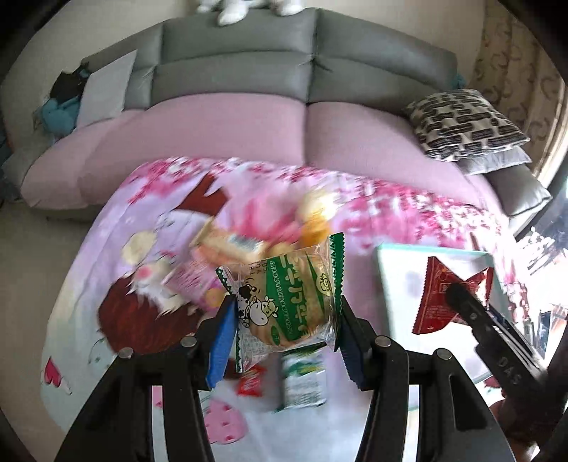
<question>Roughly how far is the surface at (226, 256) from the surface at (377, 375) in the actual scene? [centimetres] Just the number.</question>
<answer>23.1</answer>
<question>What distance is there between the surface at (252, 378) and the surface at (432, 279)? [centimetres] Just the number.</question>
<answer>20.9</answer>
<question>Measure the straight-line distance from the surface at (360, 169) to the surface at (238, 311). [centimetres] Just the number.</question>
<answer>45.7</answer>
